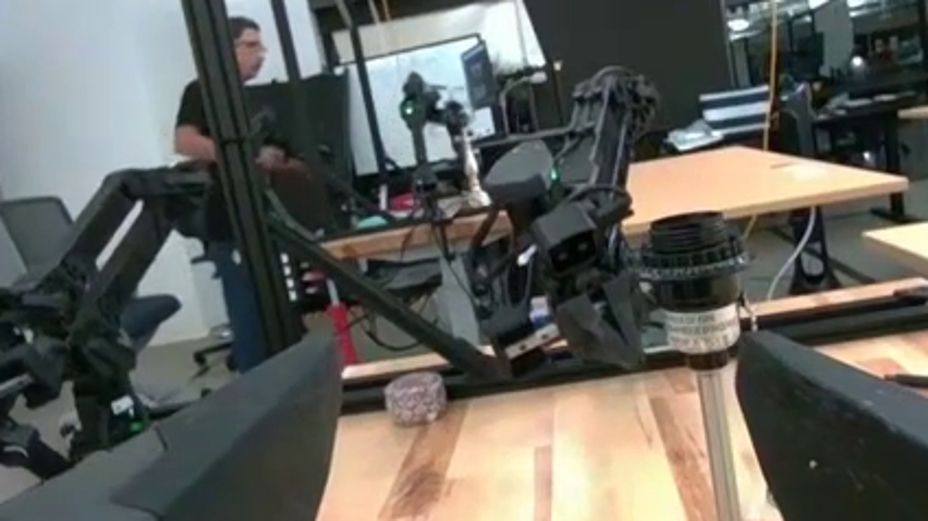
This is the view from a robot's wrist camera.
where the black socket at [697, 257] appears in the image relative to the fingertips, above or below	above
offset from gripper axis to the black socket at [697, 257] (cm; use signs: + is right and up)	[7, -6]
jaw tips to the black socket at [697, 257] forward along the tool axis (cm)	18
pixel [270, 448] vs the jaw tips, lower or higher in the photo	lower
